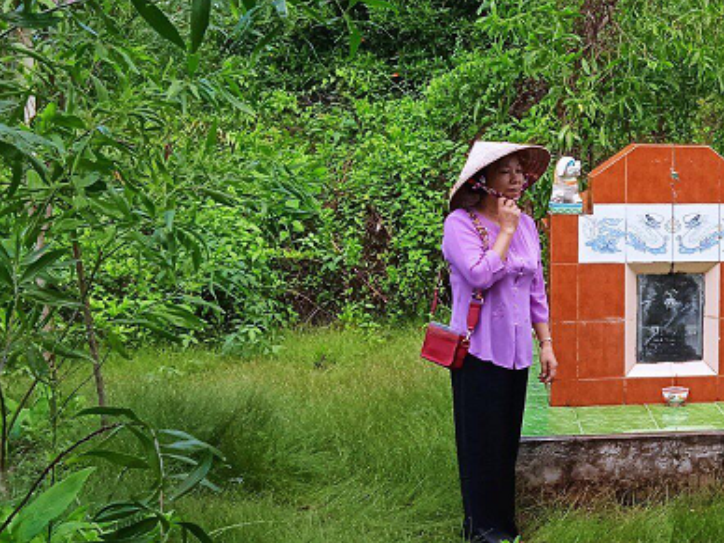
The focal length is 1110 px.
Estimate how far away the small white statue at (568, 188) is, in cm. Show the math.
Edge pixels: (566, 156), (565, 214)
Real span: about 28.3 cm
Span in the image = sqrt((566 - 565)^2 + (214 - 156)^2) = 58 px
Distance = focal length * real span / span in the image = 1110 * 28.3 / 58 = 541.6 cm
